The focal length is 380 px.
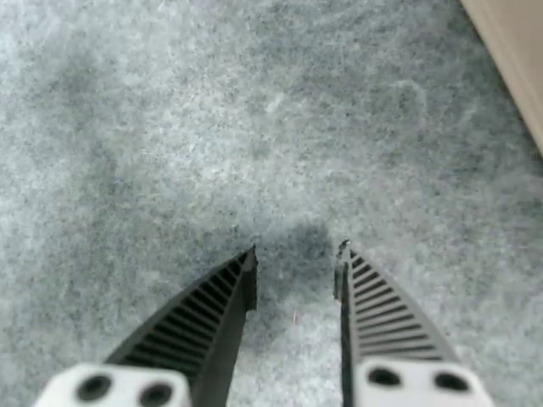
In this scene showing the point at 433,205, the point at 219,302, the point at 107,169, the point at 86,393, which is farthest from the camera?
the point at 107,169

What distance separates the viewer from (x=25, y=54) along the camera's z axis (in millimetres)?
159

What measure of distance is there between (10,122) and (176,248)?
9.2cm

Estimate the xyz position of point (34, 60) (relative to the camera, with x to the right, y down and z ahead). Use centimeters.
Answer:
(-9.8, -5.9, 15.8)

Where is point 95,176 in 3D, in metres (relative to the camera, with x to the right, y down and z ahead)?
(-0.069, -0.010, 0.150)

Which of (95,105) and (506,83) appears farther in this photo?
(95,105)

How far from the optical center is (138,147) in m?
0.146

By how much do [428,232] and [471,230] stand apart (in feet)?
0.043

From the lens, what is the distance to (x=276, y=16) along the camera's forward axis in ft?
0.457

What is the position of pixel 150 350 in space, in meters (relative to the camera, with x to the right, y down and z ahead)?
(-0.027, 0.032, 0.084)

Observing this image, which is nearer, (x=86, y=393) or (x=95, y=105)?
(x=86, y=393)

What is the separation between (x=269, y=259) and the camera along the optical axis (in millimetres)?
134

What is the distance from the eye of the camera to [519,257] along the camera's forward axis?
0.119 m

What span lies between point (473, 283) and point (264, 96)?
94mm

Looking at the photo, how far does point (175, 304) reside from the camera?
0.097 metres

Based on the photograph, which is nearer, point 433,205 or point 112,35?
point 433,205

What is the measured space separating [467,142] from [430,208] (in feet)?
0.079

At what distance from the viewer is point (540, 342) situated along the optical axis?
0.384ft

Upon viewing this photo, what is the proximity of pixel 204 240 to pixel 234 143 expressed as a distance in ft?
0.120

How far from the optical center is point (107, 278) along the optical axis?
0.476 ft

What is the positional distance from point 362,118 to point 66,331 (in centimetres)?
13.7

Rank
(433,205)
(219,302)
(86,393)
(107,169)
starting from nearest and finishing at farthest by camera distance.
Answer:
(86,393) < (219,302) < (433,205) < (107,169)

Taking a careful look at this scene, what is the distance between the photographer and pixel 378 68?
0.429ft
